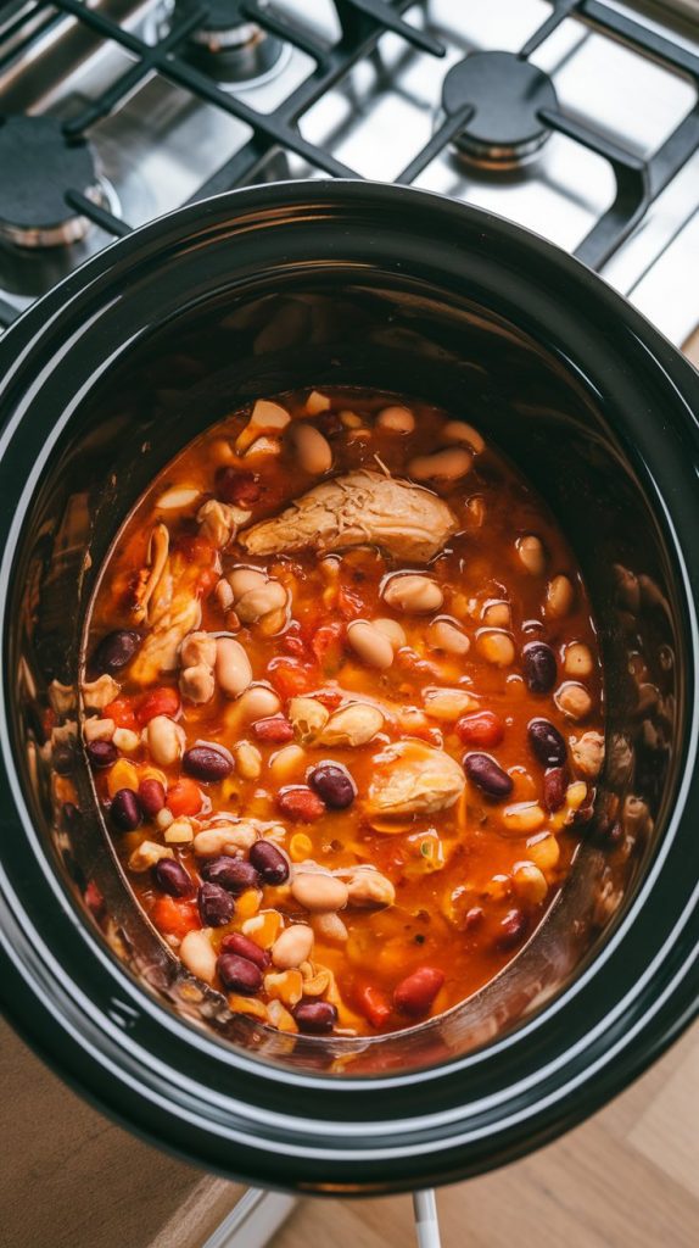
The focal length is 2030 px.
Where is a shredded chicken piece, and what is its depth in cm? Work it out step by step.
Location: (359, 518)
Opposite edges: (239, 535), (453, 516)
Size in the image = sqrt((453 - 239)**2 + (535 - 516)**2) = 215 px
Physical size ~ 8.9 cm
Depth = focal length * physical size / size in the image = 2030 * 8.9 / 215 = 84.0 cm
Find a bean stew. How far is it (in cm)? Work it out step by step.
Location: (341, 709)
Opposite edges: (331, 395), (357, 1034)
Size in the image = sqrt((357 - 331)**2 + (1034 - 395)**2) = 640 px
Physical size ~ 25.8 cm
Depth = focal length * physical size / size in the image = 2030 * 25.8 / 640 = 81.8 cm
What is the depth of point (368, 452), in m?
0.859
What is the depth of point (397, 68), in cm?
94.2
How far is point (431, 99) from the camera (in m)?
0.938
